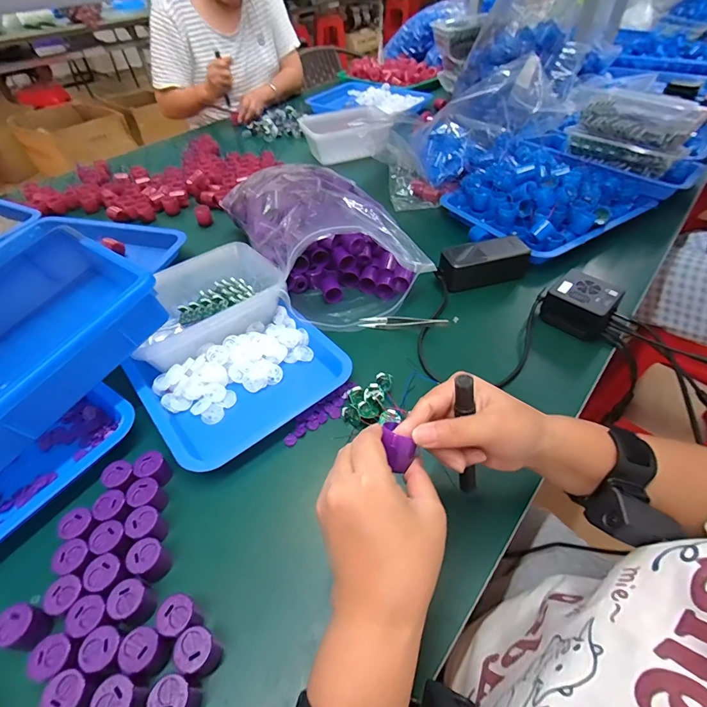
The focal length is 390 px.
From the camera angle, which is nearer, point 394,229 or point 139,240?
point 394,229

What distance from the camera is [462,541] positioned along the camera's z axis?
378 millimetres

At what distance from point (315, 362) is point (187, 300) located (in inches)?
8.76

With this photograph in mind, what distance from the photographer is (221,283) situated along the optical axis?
58.1 centimetres

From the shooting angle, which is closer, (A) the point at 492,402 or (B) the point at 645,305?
(A) the point at 492,402

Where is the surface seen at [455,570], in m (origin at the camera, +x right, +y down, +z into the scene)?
(0.095, 0.202, 0.365)

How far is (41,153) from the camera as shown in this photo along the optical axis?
2117 mm

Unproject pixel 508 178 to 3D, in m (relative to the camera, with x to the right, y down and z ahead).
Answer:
(0.285, -0.321, 0.720)

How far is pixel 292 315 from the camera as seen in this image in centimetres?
53.5

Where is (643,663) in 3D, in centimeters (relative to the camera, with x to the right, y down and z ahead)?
(15.9, 17.0, 21.5)

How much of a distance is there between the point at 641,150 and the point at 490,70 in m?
0.41

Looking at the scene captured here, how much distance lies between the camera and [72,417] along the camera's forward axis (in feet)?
1.55

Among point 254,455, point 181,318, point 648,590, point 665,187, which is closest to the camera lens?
point 648,590

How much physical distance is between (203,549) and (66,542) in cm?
11.7

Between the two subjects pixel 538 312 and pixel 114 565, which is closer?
pixel 114 565

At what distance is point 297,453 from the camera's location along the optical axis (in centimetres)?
43.6

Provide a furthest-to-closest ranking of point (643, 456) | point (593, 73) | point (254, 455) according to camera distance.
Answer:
point (593, 73), point (254, 455), point (643, 456)

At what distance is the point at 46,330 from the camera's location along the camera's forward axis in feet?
1.62

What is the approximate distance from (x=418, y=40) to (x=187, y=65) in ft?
2.92

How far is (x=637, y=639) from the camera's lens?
0.23 metres

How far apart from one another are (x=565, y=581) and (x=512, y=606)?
0.188 feet

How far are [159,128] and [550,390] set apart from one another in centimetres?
270.9

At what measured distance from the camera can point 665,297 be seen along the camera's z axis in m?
0.89
